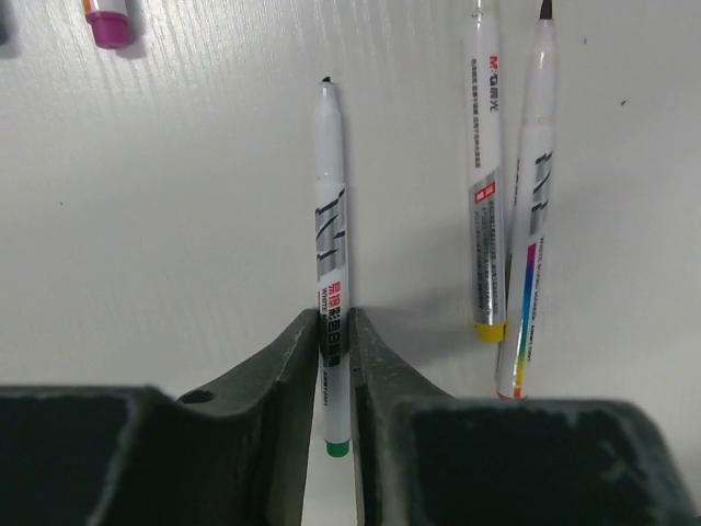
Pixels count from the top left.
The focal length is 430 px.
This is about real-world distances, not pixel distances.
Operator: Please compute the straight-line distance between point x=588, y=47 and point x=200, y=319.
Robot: 151 millimeters.
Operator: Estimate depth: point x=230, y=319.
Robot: 150 millimeters.
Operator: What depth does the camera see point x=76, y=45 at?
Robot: 124 millimeters.
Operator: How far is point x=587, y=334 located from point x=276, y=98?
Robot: 135 millimeters.
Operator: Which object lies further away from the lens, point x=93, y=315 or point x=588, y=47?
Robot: Point x=93, y=315.
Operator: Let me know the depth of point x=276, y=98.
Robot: 129 millimeters.
